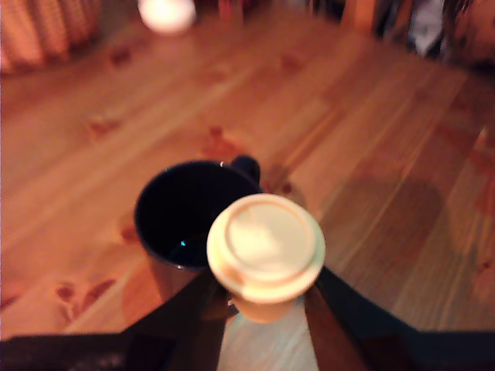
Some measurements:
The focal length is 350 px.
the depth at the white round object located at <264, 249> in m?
0.103 m
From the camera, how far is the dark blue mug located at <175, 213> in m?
0.264 m
